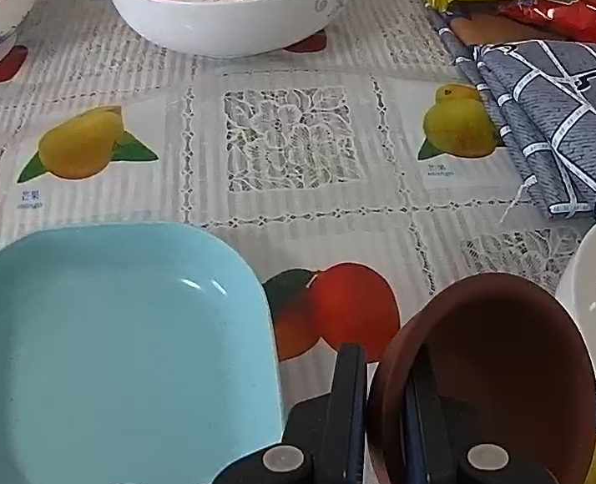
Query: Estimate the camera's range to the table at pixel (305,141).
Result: 31.1 cm
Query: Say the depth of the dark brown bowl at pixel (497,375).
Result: 13.2 cm
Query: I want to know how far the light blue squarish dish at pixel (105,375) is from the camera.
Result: 21.4 cm
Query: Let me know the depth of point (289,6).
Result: 29.2 cm
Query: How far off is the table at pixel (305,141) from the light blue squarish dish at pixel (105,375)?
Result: 18.0 cm
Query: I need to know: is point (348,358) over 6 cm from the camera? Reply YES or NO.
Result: YES
